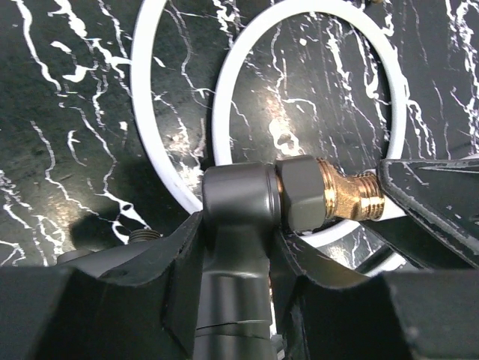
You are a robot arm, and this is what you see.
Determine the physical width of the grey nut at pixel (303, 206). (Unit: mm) 15 millimeters
